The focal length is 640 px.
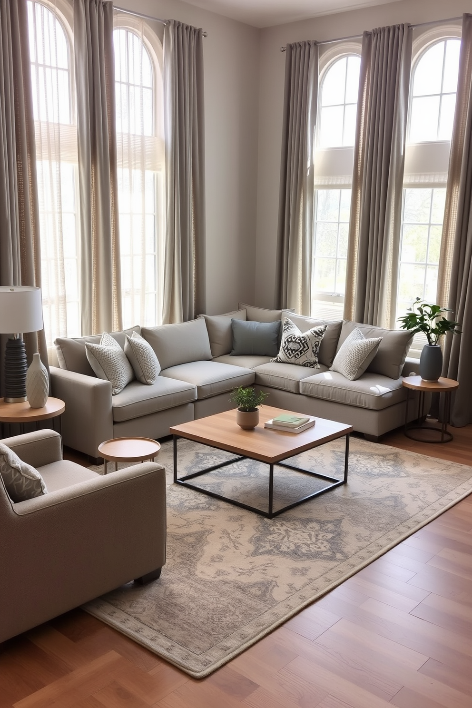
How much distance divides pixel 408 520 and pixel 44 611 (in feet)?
7.71

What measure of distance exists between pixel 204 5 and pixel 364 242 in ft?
9.34

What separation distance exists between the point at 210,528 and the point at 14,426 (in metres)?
2.00

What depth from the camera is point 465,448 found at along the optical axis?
5.56m

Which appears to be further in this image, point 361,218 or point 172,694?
point 361,218

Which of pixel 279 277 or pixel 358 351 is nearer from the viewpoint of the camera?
pixel 358 351

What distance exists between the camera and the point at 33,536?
274 centimetres

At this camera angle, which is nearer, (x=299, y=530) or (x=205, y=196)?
(x=299, y=530)

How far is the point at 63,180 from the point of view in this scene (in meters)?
5.46

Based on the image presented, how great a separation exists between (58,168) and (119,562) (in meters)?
3.49

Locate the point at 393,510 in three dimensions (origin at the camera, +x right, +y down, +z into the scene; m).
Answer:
(1.05, 1.04, 4.28)

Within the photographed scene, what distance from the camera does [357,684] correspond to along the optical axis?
8.63 feet

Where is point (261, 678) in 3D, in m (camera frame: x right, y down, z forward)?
(0.11, 1.34, 2.66)

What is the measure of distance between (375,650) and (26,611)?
1532 millimetres

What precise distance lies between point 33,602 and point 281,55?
246 inches

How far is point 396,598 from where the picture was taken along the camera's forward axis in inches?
129

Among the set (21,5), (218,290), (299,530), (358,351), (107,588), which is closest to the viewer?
(107,588)

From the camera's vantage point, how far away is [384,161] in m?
6.24

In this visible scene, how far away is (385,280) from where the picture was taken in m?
6.45

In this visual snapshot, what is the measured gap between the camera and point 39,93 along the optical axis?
513 cm

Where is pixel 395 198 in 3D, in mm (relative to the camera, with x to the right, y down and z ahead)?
(1550, -1518, 6270)

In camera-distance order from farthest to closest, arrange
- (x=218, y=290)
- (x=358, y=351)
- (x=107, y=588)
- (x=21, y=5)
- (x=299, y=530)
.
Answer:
(x=218, y=290) → (x=358, y=351) → (x=21, y=5) → (x=299, y=530) → (x=107, y=588)

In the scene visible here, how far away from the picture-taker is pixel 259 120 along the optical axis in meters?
7.39
